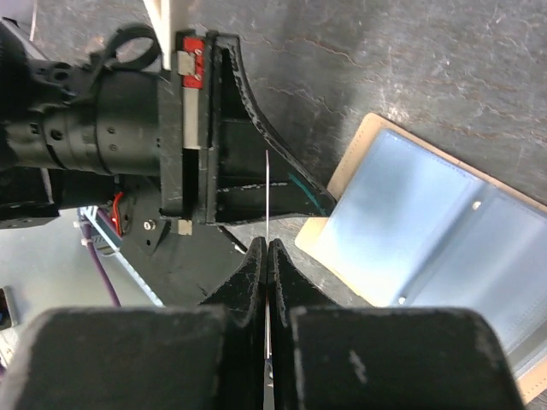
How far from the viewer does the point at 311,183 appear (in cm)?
20.4

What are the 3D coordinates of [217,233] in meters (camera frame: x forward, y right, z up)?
(0.291, -0.047, -0.024)

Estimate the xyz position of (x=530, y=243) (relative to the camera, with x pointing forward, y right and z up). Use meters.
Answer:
(0.170, 0.132, -0.019)

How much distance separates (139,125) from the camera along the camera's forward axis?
0.163m

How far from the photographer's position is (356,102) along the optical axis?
8.34 inches

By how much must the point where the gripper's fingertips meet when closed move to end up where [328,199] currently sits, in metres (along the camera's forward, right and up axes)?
(0.065, 0.038, 0.022)

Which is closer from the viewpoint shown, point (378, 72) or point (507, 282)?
point (507, 282)

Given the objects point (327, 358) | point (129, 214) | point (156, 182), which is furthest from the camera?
point (129, 214)

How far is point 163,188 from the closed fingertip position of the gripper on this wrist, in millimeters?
61

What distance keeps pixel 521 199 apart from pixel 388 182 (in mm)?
67

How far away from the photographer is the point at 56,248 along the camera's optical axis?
45.5cm

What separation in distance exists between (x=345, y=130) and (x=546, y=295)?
0.465 ft

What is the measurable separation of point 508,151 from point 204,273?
244 mm

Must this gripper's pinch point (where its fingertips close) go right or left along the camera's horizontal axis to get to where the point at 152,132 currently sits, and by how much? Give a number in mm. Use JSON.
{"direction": "left", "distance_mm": 57}

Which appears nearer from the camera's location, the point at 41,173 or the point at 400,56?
the point at 400,56

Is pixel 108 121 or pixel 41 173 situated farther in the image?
pixel 41 173

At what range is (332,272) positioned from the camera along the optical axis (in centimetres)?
23.6

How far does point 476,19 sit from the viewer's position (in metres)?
0.172

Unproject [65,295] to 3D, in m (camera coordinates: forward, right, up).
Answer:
(0.459, -0.286, -0.124)

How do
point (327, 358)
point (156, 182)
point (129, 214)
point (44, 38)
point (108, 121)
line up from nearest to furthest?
point (327, 358) → point (108, 121) → point (156, 182) → point (129, 214) → point (44, 38)

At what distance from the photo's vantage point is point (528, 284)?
0.173m

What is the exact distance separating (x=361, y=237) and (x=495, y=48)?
125mm

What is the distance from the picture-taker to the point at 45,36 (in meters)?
0.405

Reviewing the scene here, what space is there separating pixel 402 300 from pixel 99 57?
0.711 ft

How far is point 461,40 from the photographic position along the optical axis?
17.7 centimetres

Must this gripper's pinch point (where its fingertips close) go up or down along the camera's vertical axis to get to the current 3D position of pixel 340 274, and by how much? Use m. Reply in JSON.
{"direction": "down", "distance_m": 0.029}
